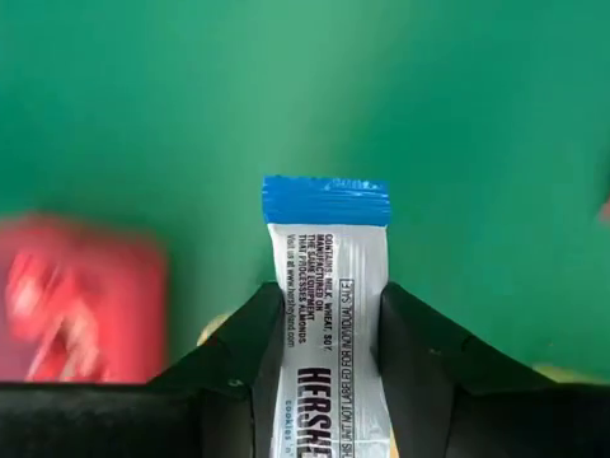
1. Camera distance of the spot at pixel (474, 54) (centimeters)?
19.1 centimetres
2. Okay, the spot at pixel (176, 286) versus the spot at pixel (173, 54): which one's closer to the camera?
the spot at pixel (173, 54)
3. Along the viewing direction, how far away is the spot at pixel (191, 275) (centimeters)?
24.7 centimetres
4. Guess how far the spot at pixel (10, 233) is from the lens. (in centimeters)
24.0 centimetres
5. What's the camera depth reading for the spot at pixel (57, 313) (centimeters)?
24.2 centimetres
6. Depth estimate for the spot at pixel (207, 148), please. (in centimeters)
22.3 centimetres
